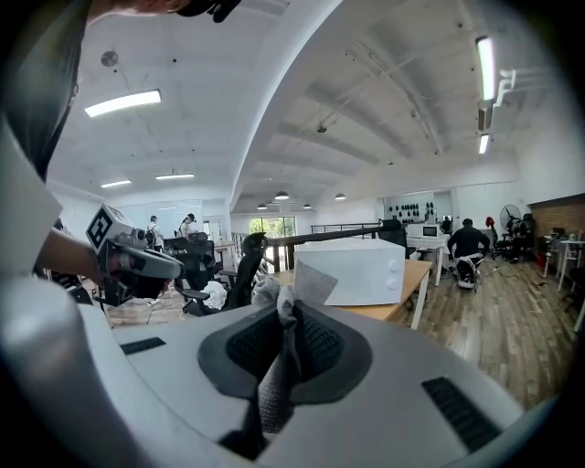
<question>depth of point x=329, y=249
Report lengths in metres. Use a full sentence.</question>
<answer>The range from the camera to point x=329, y=249 is 0.57 m.</answer>
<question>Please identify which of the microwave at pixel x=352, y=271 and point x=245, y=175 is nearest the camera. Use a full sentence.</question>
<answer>Looking at the microwave at pixel x=352, y=271 and point x=245, y=175, the camera sits closer to the microwave at pixel x=352, y=271.</answer>
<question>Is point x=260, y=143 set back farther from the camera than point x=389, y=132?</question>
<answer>no</answer>
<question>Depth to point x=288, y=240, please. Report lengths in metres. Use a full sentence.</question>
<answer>The depth of point x=288, y=240 is 1.24 m.</answer>
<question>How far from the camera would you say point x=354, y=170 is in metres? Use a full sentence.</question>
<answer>The range from the camera to point x=354, y=170 is 6.25 m.</answer>
